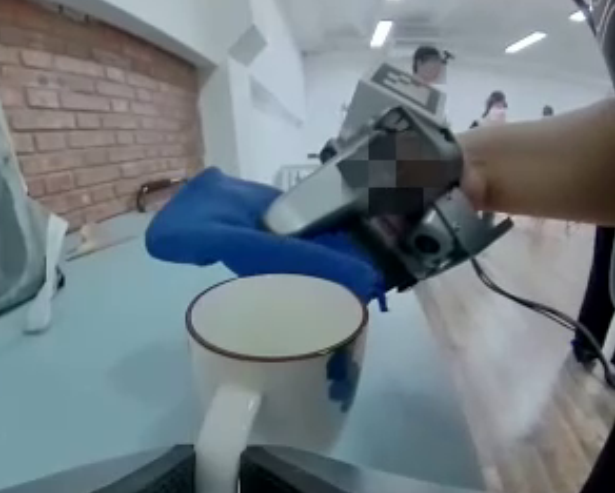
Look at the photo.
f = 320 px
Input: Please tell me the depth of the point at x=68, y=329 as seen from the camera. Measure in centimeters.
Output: 26.1 centimeters.
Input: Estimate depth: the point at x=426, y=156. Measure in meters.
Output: The camera is 0.213 meters from the point at x=426, y=156.
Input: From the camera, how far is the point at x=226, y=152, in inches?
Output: Its depth is about 69.3 inches.
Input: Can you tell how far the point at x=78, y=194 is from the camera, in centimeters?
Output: Close to 77.7 centimeters.
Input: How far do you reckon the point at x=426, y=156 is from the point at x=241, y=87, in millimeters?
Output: About 1865 millimeters.
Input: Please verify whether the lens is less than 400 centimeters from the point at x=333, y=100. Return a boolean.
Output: False
